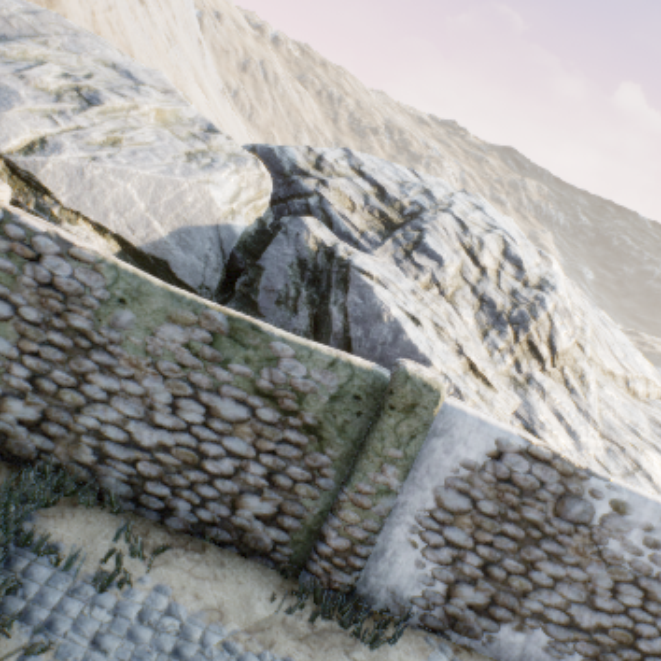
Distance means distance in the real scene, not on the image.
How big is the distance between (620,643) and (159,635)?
19.9 ft

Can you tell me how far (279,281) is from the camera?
10618 millimetres

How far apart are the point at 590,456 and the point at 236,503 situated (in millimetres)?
7723

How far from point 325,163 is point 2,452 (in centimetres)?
1160

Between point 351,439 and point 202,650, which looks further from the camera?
point 351,439

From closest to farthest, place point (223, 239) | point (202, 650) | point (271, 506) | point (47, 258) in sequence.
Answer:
point (202, 650), point (47, 258), point (271, 506), point (223, 239)

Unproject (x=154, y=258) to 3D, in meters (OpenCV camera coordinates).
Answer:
(-3.00, -1.31, 10.62)

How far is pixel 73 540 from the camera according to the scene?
7.62 m

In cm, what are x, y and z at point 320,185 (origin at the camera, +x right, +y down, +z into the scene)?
(-22, -381, 1526)

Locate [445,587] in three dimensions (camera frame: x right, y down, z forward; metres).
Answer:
(1.60, 3.41, 8.38)

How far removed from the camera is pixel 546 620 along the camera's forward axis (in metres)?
8.38

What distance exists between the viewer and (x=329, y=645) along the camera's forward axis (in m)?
7.62

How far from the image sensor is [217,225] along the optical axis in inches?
444

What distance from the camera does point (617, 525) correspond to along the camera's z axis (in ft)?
26.3

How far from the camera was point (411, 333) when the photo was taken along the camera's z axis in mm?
10198

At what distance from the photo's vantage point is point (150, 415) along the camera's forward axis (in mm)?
8164

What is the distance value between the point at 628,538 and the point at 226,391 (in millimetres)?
5716

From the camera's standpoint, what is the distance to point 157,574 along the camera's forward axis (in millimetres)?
7636

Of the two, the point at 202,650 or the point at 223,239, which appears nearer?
the point at 202,650

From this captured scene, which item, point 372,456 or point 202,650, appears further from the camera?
point 372,456

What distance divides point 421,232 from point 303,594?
10.1 meters

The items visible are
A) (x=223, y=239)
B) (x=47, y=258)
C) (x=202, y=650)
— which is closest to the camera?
(x=202, y=650)

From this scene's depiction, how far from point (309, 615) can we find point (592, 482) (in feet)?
13.2
